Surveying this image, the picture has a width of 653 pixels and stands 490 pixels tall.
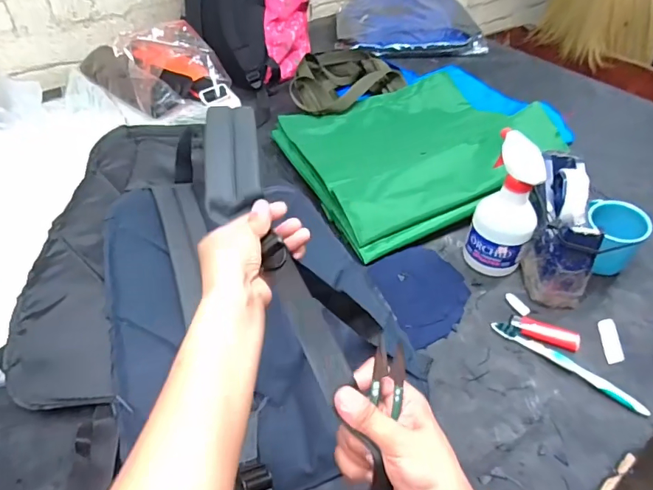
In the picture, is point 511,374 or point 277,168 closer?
point 511,374

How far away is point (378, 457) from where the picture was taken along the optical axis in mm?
292

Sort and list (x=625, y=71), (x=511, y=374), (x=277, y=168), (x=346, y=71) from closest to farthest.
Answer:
1. (x=511, y=374)
2. (x=277, y=168)
3. (x=346, y=71)
4. (x=625, y=71)

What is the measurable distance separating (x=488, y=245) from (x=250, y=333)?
39.7 centimetres

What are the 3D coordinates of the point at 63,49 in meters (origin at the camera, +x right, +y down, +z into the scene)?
(-0.599, -0.444, 1.006)

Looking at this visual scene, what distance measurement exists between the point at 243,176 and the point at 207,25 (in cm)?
65.7

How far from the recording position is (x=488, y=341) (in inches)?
21.70

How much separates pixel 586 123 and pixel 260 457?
3.097ft

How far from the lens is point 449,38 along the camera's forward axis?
1127 mm

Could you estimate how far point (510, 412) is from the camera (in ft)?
1.61

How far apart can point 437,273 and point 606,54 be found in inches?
55.79

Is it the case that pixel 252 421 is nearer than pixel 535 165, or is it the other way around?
pixel 252 421

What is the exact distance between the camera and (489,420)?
484 mm

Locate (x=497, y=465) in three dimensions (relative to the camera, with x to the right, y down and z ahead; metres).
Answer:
(0.174, 0.224, 0.448)

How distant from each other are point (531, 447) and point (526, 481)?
0.04 m

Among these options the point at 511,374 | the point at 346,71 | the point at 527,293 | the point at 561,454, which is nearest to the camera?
the point at 561,454

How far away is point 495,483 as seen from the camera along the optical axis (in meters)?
0.43

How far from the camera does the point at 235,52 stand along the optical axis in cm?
93.8

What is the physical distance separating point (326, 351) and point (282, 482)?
0.442 feet

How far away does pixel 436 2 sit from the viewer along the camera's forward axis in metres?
1.26

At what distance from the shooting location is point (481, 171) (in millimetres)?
664

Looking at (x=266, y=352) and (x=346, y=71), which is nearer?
(x=266, y=352)

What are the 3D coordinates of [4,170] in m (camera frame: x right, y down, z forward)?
(-0.543, -0.127, 0.745)
